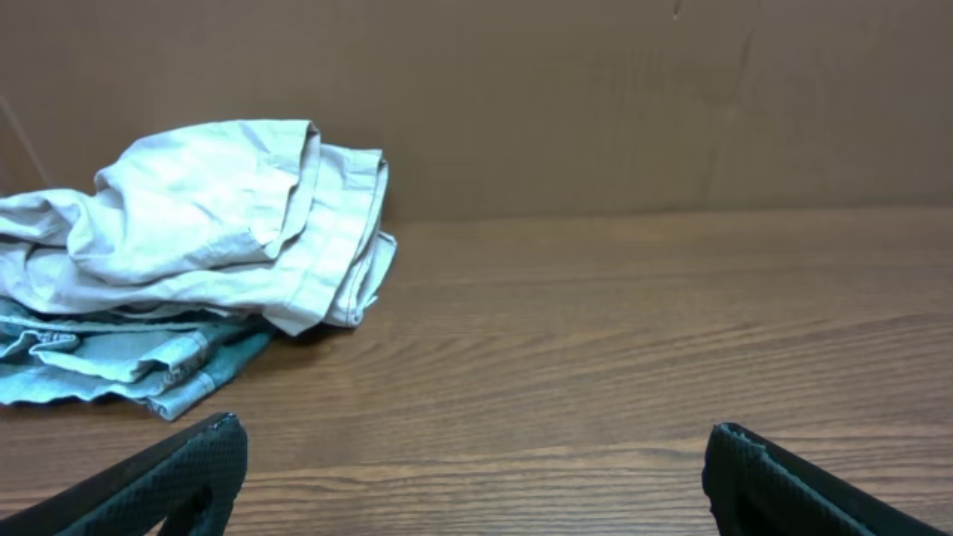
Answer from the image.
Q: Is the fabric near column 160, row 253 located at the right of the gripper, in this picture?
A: no
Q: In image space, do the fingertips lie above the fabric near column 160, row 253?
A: no
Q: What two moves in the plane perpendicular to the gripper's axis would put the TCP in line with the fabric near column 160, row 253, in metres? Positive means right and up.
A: -0.220, -0.064
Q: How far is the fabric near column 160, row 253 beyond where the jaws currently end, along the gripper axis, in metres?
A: 0.231
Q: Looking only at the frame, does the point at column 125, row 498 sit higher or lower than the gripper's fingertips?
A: lower
